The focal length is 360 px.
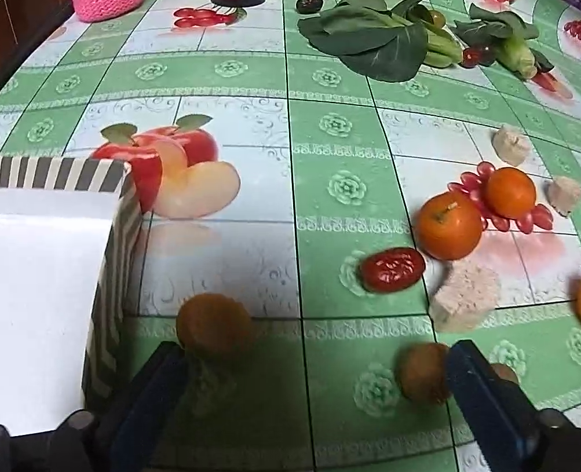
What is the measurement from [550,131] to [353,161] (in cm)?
21.5

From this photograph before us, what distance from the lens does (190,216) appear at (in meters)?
0.164

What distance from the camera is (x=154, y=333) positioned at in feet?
0.437

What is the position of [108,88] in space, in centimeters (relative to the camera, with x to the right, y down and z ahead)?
(-13.0, -10.4, 21.3)

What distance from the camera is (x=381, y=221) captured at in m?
0.174

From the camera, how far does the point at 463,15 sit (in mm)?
375

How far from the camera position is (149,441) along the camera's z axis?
0.250ft

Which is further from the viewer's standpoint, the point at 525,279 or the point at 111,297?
the point at 525,279

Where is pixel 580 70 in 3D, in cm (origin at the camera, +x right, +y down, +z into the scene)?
(46.3, -27.6, 38.8)

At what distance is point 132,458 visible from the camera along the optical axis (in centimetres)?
6.7

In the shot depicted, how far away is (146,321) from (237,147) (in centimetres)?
10.3

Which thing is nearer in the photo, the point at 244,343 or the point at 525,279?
the point at 244,343

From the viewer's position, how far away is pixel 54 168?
0.134 metres

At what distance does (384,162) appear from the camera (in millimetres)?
196

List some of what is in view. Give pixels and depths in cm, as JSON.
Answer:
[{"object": "small brown fruit", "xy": [214, 326], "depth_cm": 11.6}]

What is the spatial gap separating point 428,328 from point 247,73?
0.198m

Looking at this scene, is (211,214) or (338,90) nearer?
(211,214)

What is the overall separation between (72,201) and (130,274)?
0.046 m
